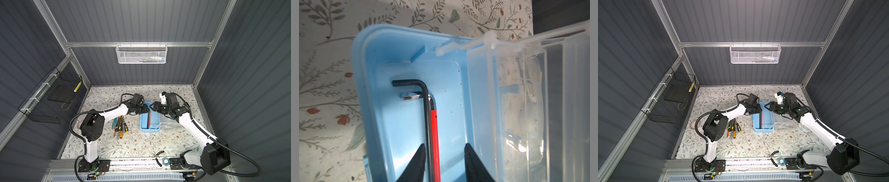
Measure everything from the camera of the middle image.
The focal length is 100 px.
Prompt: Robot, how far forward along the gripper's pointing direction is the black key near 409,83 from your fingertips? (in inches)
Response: 2.6

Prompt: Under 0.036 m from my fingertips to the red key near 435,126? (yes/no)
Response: no

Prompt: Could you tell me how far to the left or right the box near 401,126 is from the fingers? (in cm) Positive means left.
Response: +5.8

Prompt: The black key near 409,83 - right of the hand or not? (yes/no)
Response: no

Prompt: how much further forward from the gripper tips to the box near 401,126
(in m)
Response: 0.046

